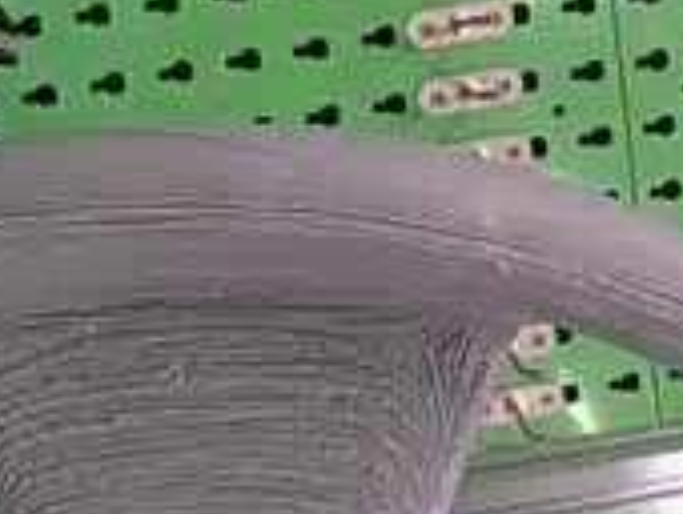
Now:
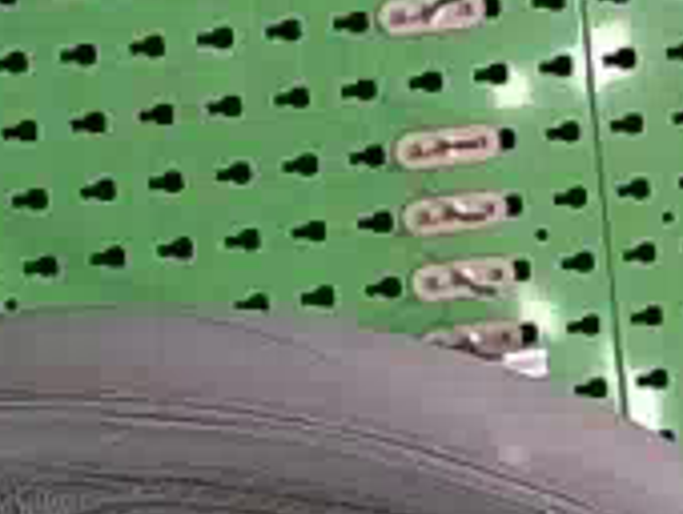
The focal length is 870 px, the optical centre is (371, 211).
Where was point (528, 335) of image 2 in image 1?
hidden
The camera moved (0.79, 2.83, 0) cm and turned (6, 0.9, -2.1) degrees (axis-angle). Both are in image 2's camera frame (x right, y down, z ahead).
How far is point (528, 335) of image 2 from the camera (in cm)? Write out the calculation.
Match in image 1: hidden, so can't triangulate
Depth by eye: about 67.2 cm
